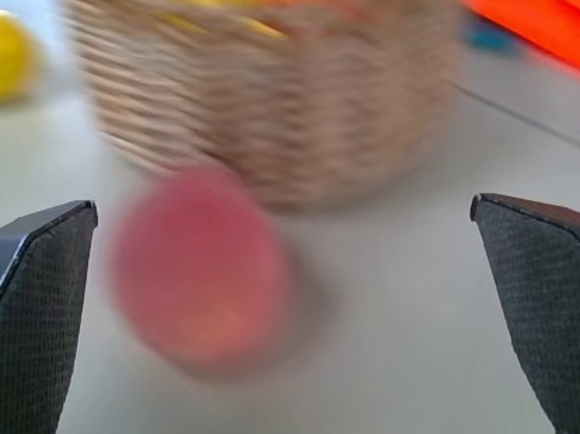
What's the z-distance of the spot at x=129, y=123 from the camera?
~23.9 centimetres
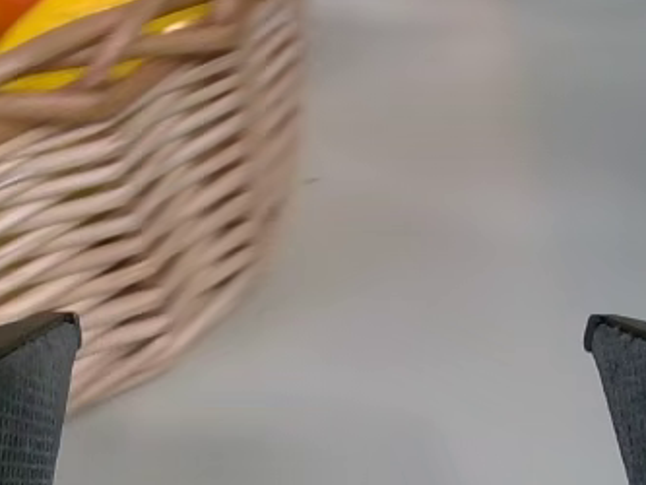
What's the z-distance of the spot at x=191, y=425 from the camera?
~18.7 centimetres
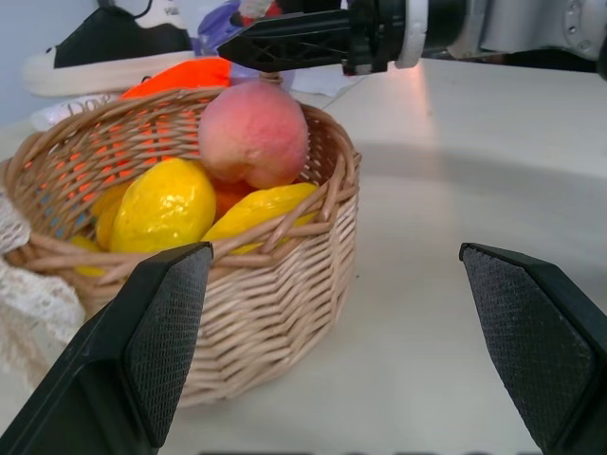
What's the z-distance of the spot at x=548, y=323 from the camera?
~6.8 centimetres
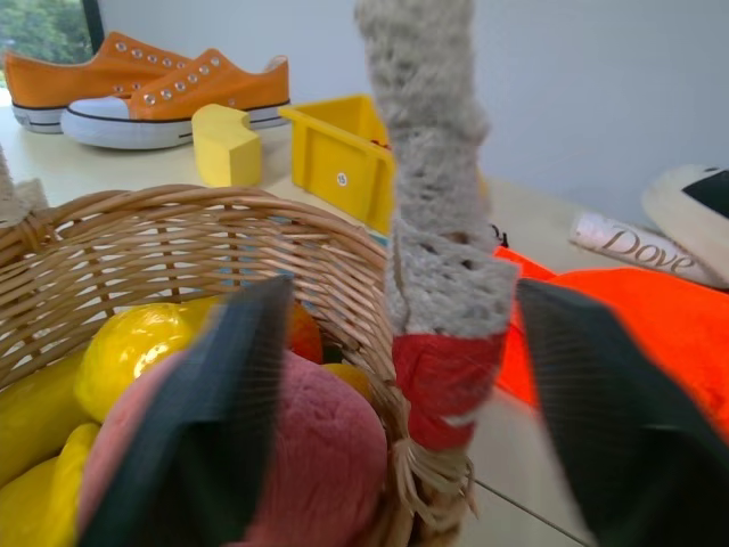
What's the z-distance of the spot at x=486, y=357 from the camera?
~7.9 centimetres
